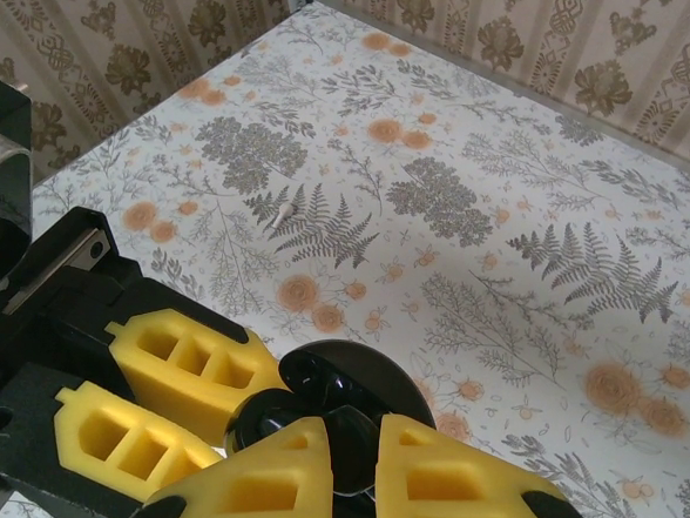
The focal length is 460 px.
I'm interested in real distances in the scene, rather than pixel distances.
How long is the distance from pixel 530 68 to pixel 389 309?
1.277ft

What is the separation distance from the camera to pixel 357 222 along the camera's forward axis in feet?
1.622

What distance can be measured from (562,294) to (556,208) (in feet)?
0.338

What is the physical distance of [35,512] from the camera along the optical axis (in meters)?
0.367

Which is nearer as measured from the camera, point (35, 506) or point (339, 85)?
point (35, 506)

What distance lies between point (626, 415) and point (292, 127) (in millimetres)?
468

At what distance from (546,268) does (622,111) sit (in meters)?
0.249

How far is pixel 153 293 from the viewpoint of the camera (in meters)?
0.138

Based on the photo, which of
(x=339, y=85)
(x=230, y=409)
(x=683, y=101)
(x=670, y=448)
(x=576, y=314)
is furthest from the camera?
(x=339, y=85)

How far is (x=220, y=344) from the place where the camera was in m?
0.138

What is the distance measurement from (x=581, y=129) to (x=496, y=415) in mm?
360

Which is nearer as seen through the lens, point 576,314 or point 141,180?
point 576,314

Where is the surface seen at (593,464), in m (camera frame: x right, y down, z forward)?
(0.195, 0.162, 0.353)

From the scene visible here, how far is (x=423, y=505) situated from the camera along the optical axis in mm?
60

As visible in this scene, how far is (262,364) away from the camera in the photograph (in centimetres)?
14.0

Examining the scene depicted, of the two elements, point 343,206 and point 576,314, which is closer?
point 576,314

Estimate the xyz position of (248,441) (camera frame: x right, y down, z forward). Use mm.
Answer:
(-23, 43, 107)

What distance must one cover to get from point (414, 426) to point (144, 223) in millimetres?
501

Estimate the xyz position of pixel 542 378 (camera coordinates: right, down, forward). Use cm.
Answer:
(17.1, 10.4, 39.2)

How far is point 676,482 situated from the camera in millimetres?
342

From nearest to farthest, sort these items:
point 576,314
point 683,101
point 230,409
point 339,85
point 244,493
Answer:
point 244,493 < point 230,409 < point 576,314 < point 683,101 < point 339,85

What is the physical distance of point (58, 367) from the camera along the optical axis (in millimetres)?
132

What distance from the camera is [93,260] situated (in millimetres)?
154
